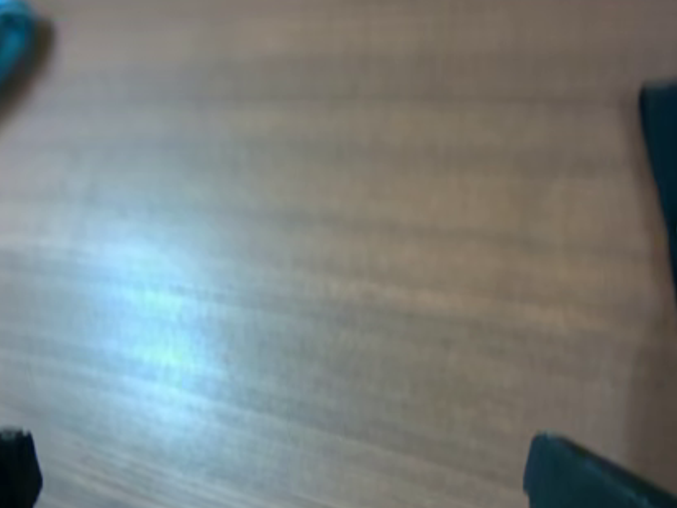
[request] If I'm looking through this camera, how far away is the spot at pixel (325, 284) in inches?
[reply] 14 inches
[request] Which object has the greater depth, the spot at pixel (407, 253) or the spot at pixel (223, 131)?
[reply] the spot at pixel (223, 131)
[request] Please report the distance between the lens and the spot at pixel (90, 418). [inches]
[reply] 14 inches
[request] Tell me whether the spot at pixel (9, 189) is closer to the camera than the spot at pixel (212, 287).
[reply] no
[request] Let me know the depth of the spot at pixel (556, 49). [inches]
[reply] 15 inches
